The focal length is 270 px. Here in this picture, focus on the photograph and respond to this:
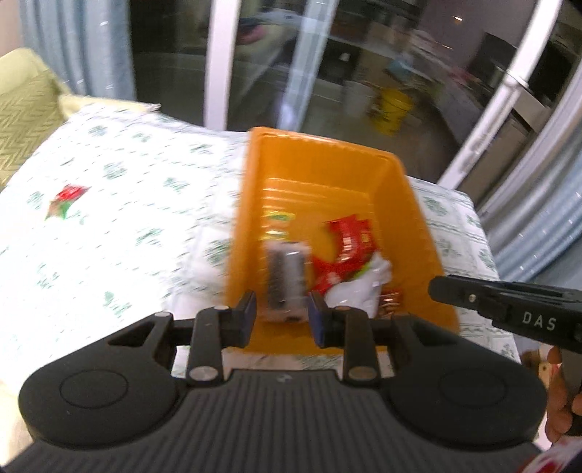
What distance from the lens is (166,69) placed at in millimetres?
1134

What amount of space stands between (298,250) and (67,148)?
42.3cm

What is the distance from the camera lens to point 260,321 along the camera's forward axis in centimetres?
25.1

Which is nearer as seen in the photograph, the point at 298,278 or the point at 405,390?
the point at 405,390

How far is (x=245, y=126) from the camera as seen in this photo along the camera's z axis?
120.1cm

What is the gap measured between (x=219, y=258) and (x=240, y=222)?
0.214ft

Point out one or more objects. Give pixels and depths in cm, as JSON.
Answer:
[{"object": "grey packet", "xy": [286, 280], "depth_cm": 26.3}, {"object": "white cloth", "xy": [108, 226], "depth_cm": 27.8}]

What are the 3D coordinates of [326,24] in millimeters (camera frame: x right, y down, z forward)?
(150, -729, 752)

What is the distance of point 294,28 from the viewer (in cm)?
79.4

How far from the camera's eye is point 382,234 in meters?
0.355

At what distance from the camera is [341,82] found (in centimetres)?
212.5

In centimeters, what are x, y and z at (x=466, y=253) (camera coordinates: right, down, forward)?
(30.0, 3.8, 37.3)

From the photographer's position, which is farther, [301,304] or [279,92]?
[279,92]

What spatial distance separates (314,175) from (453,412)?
1.182ft

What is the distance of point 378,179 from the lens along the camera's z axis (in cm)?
38.5

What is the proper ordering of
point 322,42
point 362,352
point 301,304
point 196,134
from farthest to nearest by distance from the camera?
point 322,42, point 196,134, point 301,304, point 362,352

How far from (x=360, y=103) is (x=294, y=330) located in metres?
2.391

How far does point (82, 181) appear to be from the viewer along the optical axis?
12.08 inches
